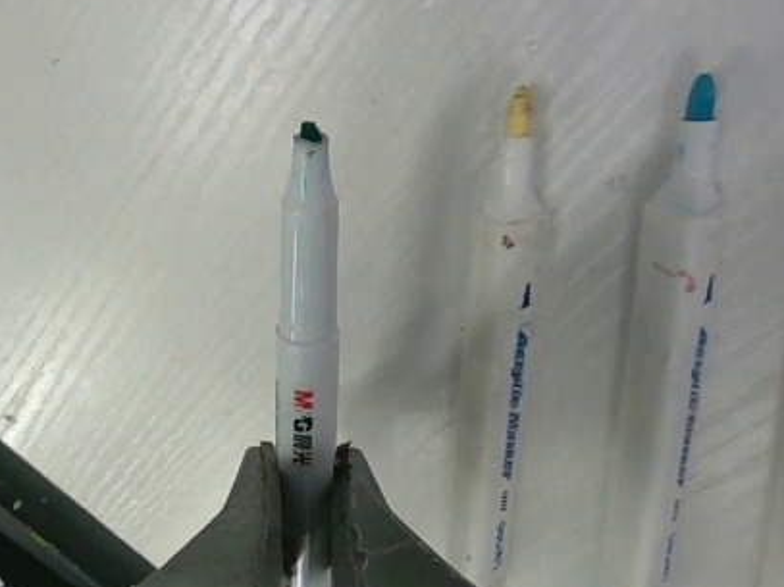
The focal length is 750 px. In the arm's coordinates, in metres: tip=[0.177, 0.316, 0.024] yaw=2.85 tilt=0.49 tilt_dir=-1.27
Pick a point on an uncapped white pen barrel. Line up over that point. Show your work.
Uncapped white pen barrel: at (307, 333)
Where the gripper would land: (334, 416)
Error right in the picture ≈ 0.006 m, after correcting for the viewing angle (in raw pixels, the point is left of the landing spot)
Error up in the picture ≈ 0.037 m
Picture right, in the arm's axes = (cos(yaw), sin(yaw)) = (cos(2.85), sin(2.85)) = (-0.958, 0.287)
Picture up, in the arm's axes = (-sin(yaw), cos(yaw)) = (-0.287, -0.958)
Move = error right × picture right + error up × picture up = 0.006 × (-0.958, 0.287) + 0.037 × (-0.287, -0.958) = (-0.016, -0.034) m
Target = tip + move = (0.177, 0.316) + (-0.016, -0.034) = (0.161, 0.282) m
Length of the move = √((-0.016)² + (-0.034)²) = 0.038 m
Lined up already (within 0.02 m)? 0.038 ≥ 0.02, so no
